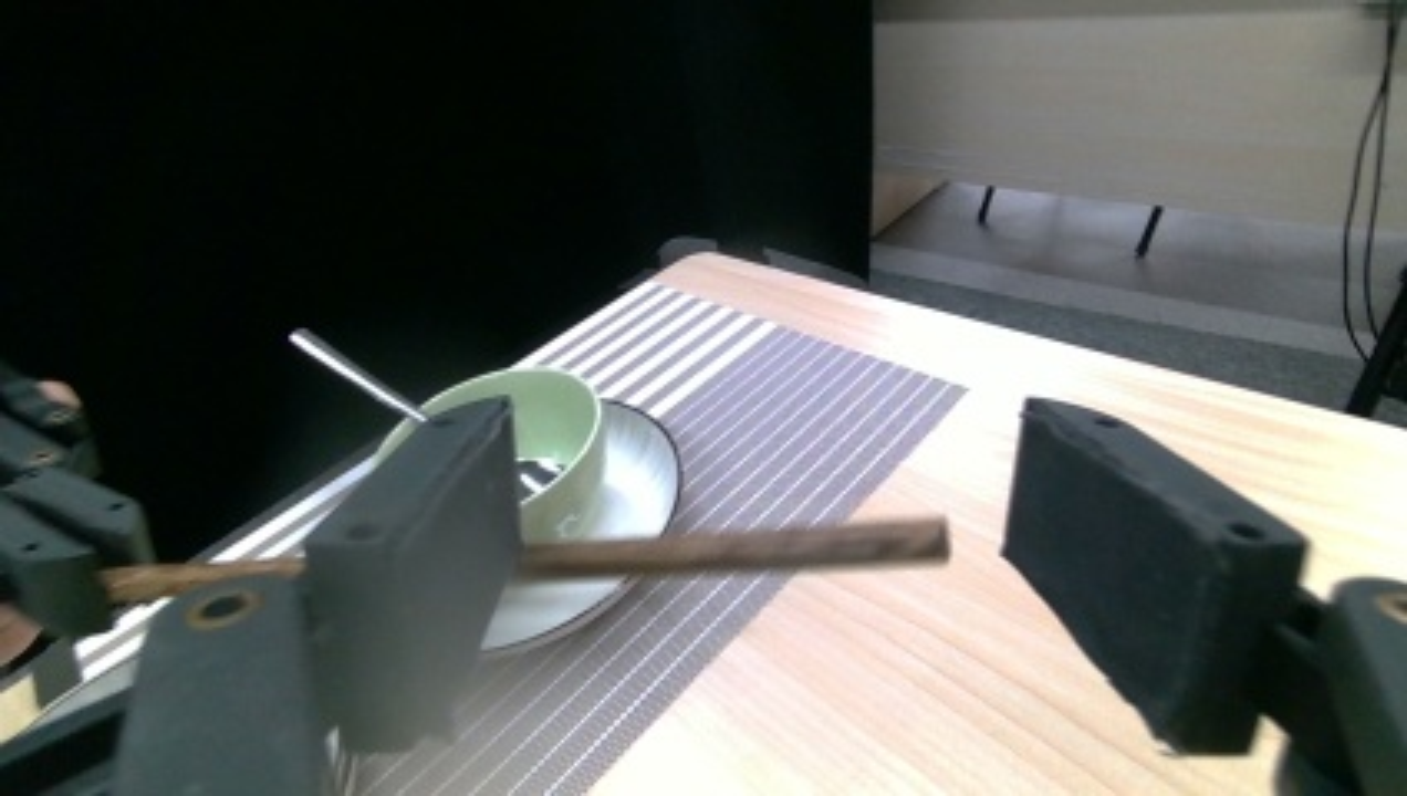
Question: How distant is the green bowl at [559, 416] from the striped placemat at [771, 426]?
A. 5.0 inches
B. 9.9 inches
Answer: A

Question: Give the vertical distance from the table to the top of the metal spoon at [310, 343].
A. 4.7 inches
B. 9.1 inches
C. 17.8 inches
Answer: A

